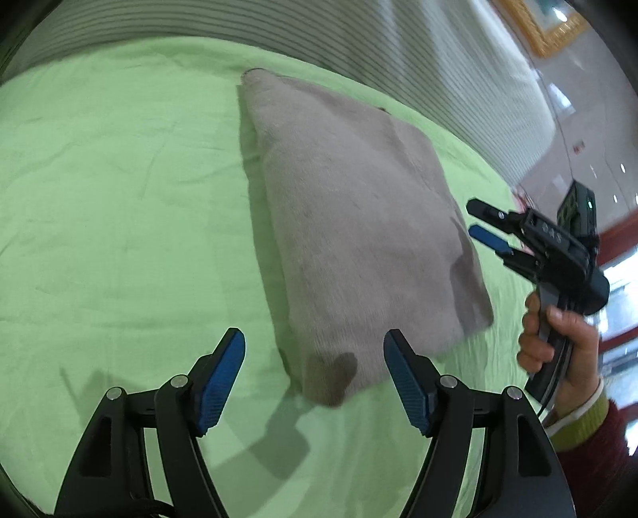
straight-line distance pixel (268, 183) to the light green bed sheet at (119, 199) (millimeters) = 114
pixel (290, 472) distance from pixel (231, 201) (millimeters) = 217
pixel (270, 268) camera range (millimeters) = 177
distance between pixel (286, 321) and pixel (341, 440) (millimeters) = 116
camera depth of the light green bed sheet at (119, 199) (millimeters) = 128
